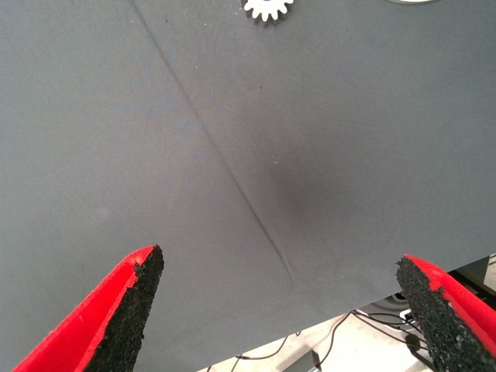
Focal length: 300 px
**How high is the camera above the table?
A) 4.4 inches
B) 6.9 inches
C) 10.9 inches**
C) 10.9 inches

